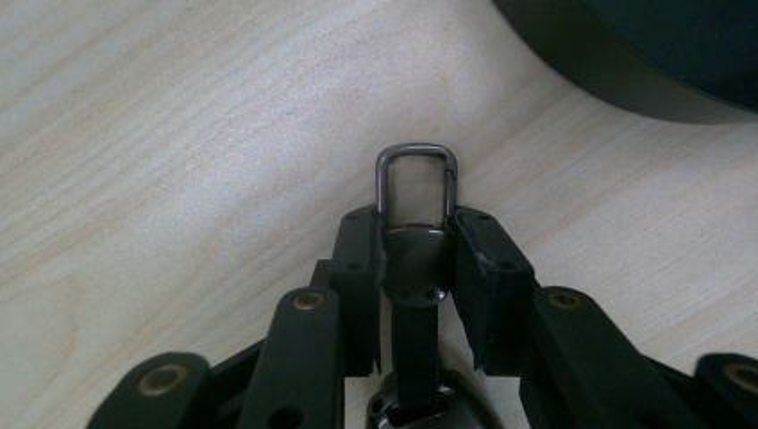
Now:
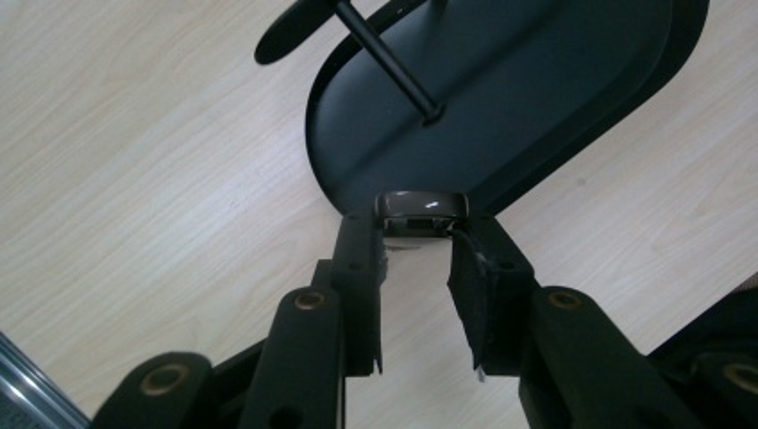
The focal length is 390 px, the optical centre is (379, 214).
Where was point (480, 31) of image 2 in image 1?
out of view
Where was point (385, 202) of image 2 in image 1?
moved
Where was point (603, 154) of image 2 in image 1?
out of view
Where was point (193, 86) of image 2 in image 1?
out of view
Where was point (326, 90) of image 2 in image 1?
out of view
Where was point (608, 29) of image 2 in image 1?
out of view
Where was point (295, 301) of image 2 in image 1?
on the gripper
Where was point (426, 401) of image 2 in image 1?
out of view
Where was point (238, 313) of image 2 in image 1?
[187, 278]
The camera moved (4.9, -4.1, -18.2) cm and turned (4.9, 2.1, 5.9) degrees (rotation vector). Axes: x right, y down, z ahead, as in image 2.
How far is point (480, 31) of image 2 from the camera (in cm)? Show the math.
In image 1: out of view, so can't triangulate
Estimated depth ≈ 27.4 cm
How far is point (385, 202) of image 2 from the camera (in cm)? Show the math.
In image 1: it moved, so can't triangulate
Estimated depth ≈ 10.3 cm
